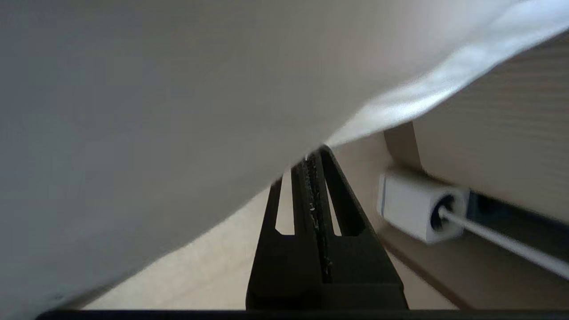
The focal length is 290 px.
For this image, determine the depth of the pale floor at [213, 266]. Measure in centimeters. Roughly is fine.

I'd estimate 56 centimeters.

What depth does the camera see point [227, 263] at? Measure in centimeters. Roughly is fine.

Roughly 57 centimeters.

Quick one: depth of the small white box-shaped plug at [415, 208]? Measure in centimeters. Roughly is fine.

It's roughly 55 centimeters from the lens.

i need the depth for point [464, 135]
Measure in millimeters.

Roughly 412 millimeters.

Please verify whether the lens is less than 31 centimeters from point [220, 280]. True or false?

false

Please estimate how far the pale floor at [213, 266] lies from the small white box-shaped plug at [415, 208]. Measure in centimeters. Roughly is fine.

Roughly 41 centimeters.

